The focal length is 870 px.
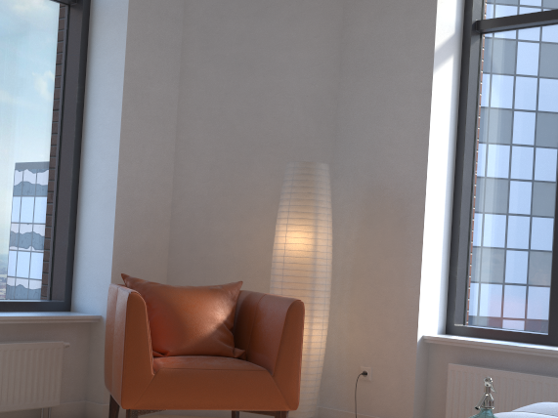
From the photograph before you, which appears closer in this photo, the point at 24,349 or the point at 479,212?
the point at 24,349

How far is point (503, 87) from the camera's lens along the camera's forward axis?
5.31 m

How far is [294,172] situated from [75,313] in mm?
1516

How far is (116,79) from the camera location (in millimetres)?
5022

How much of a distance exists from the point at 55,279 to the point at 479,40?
2.96 meters

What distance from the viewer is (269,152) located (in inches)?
212

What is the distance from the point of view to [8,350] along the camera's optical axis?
14.5 feet

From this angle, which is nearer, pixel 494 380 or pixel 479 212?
pixel 494 380

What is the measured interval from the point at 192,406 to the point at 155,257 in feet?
4.68

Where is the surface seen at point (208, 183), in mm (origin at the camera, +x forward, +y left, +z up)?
(5335, 434, 159)

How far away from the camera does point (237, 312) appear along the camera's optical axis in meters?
4.73

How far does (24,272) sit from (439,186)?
2483mm

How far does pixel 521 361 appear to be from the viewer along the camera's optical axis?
4.75 metres

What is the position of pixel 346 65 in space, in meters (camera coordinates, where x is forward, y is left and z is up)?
(5.45, -0.42, 0.89)

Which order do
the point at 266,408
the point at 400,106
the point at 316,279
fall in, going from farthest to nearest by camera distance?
1. the point at 400,106
2. the point at 316,279
3. the point at 266,408

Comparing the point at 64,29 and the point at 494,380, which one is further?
the point at 64,29

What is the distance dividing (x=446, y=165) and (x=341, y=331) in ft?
3.86

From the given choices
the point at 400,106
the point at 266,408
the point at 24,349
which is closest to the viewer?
the point at 266,408

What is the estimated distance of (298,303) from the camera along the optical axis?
13.7ft

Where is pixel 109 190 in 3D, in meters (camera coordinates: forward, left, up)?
(4.98, 0.98, 0.10)

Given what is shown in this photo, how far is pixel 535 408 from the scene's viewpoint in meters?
3.58

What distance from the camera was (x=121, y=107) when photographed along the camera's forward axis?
4.98m

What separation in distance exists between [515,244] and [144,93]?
236 cm
